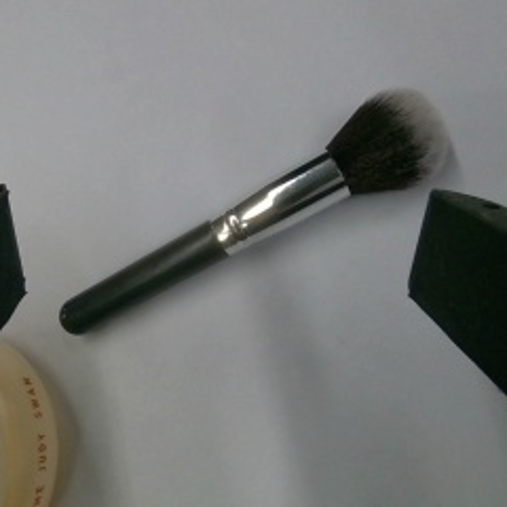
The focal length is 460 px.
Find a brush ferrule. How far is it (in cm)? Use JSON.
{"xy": [309, 189], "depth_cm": 16.6}
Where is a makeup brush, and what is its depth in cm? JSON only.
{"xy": [387, 148], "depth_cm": 15.4}
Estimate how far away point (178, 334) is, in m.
0.194
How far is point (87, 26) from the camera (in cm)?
23.7
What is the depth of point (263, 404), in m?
0.177
